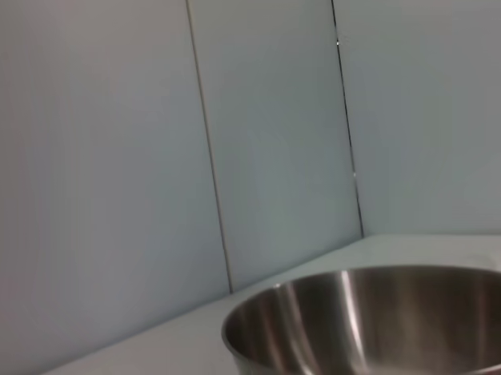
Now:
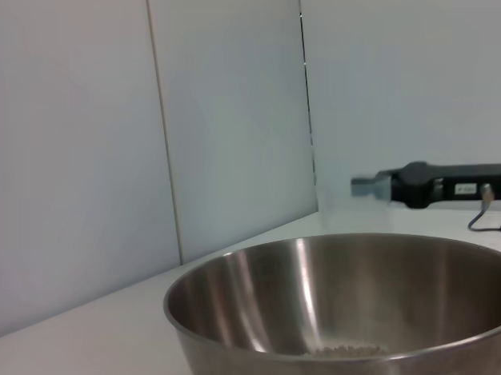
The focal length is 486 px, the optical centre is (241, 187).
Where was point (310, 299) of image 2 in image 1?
[356, 328]
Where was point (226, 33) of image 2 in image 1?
[267, 73]
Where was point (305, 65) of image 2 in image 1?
[344, 97]
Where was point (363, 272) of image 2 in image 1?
[407, 302]
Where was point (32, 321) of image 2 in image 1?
[97, 349]
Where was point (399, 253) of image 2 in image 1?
[441, 283]
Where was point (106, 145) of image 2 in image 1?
[161, 183]
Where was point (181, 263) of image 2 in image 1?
[231, 291]
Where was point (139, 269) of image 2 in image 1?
[192, 299]
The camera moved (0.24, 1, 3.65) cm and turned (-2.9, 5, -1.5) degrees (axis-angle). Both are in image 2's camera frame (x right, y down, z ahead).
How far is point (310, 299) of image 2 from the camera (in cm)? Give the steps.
In image 1: (356, 328)
Lens distortion: small
Without the rotation = (356, 328) rotated by (2.9, -5, 1.5) degrees = (308, 302)
Parallax in y = 302 - 299 = 3 px, too small to triangulate
Estimated depth ≈ 38.3 cm
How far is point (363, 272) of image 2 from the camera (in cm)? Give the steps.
In image 1: (407, 302)
Lens distortion: small
Without the rotation = (407, 302) rotated by (2.9, -5, 1.5) degrees = (357, 277)
Parallax in x = 357 - 363 = -6 px, too small to triangulate
Estimated depth ≈ 38.0 cm
